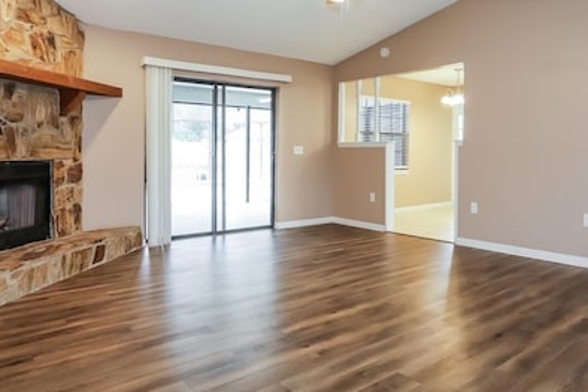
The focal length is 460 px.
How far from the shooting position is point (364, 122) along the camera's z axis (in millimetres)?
7299

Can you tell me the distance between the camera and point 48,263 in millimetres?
4172

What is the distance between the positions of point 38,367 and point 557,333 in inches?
119

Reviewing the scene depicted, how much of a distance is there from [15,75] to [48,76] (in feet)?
1.11

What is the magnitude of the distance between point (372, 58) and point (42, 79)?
4.23 meters

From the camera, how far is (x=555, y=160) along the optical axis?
4585 millimetres

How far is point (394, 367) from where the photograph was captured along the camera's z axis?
8.34ft

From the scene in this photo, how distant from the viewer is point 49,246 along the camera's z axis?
4.57 m

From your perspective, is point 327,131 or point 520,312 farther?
point 327,131

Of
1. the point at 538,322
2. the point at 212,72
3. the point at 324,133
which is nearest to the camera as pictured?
the point at 538,322

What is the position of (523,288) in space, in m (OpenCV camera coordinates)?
(1.93, 0.77, 3.80)

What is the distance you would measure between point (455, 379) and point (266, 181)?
4.73 m

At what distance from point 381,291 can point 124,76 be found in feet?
12.4

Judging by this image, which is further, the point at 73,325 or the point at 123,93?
the point at 123,93

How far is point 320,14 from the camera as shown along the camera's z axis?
5371 millimetres

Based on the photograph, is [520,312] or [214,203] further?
[214,203]

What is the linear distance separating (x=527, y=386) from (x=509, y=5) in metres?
4.16

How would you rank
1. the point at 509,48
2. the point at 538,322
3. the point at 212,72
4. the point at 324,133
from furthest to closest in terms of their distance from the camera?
the point at 324,133, the point at 212,72, the point at 509,48, the point at 538,322

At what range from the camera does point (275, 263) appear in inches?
191

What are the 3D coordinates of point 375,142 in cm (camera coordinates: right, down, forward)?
(123, -81, 681)

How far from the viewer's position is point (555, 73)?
4495mm

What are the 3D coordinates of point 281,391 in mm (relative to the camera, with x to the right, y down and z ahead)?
(-47, 931, 2362)

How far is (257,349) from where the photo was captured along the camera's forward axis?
2.83m
